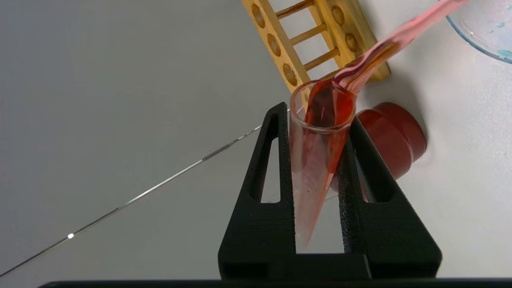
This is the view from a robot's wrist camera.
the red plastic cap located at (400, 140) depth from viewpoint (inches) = 11
